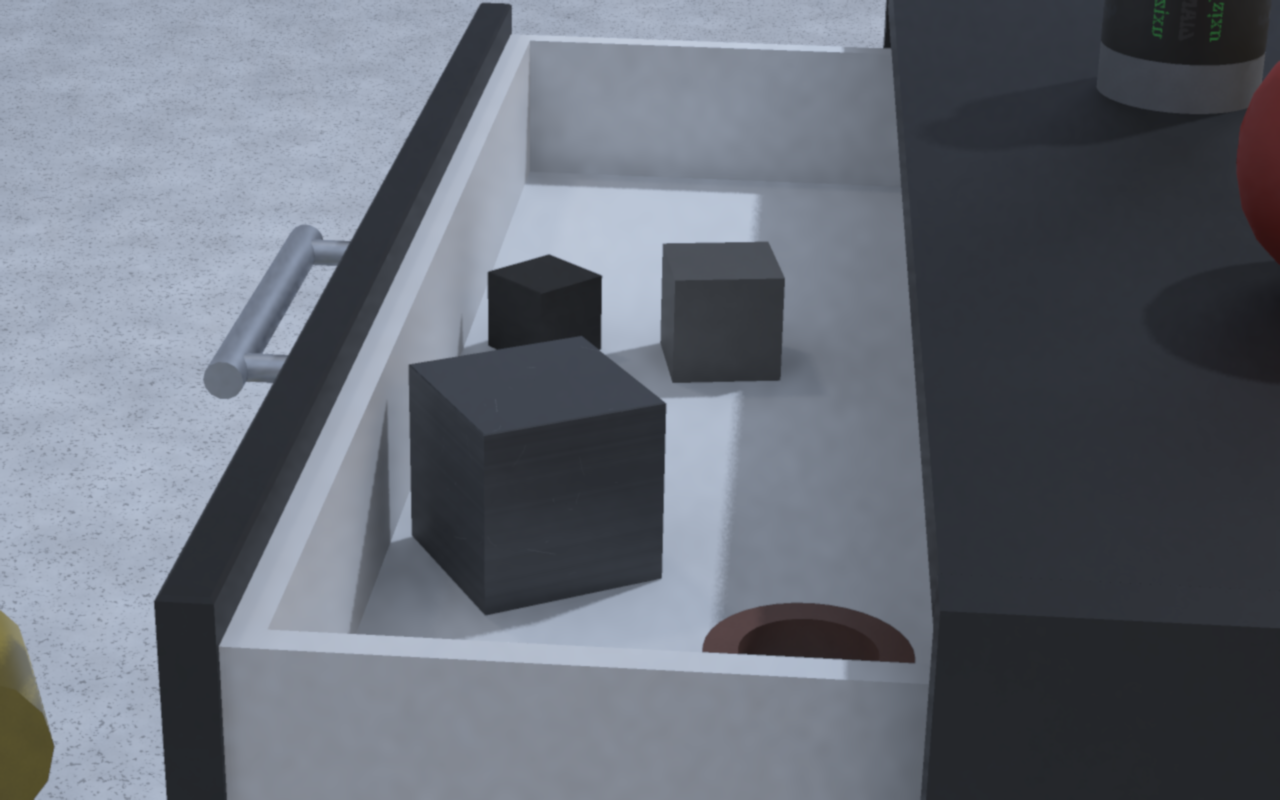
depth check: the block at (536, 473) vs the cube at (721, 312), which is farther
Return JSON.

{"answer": "cube"}

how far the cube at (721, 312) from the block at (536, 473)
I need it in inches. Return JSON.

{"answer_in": 6.1}

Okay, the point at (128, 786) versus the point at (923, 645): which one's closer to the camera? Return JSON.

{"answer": "point at (923, 645)"}

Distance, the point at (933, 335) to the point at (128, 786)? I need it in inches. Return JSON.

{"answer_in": 28.0}

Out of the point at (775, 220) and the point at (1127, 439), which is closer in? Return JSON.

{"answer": "point at (1127, 439)"}

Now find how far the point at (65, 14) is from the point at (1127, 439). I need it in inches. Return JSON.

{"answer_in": 84.4}

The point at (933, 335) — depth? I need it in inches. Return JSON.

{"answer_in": 22.8}

